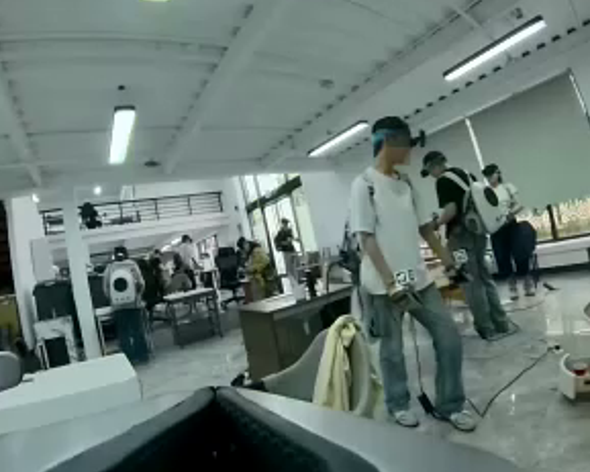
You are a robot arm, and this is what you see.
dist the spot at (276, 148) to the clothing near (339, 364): 438 cm
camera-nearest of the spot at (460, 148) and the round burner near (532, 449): not visible
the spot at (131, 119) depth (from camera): 237 cm
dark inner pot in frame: false
